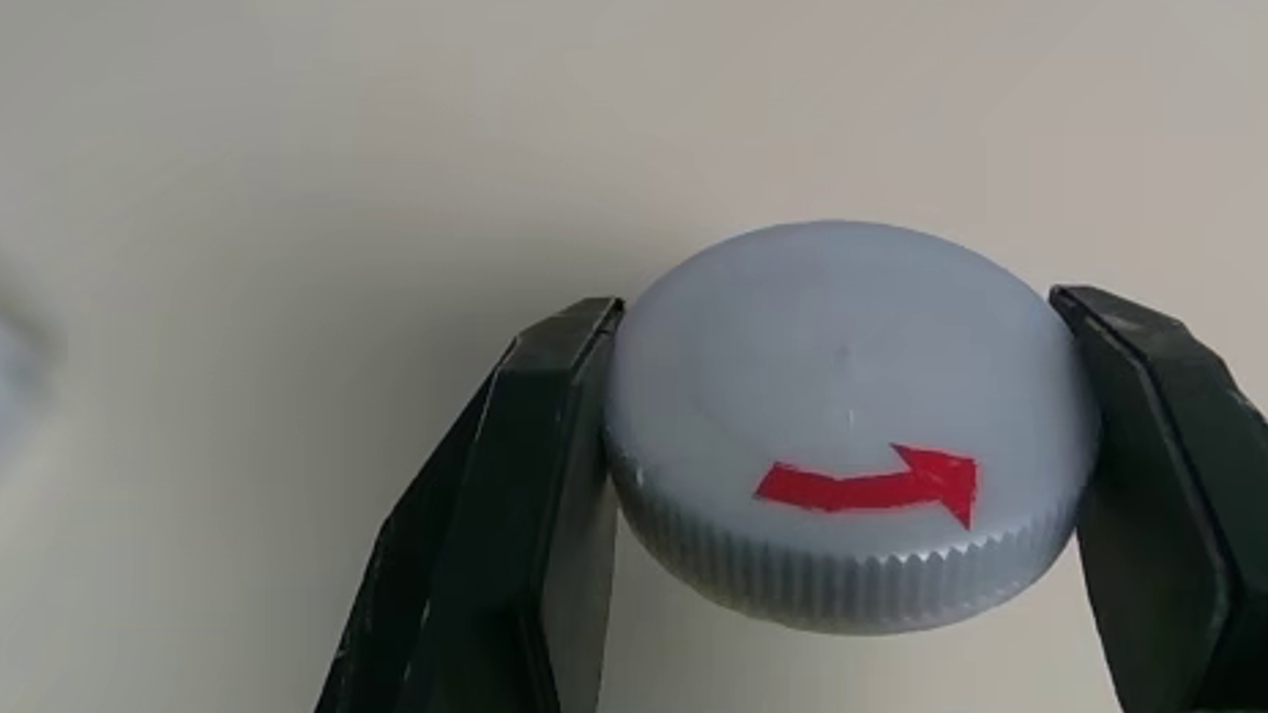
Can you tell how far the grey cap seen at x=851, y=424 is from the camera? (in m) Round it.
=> 0.10 metres.
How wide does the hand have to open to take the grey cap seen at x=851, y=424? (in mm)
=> 49 millimetres.
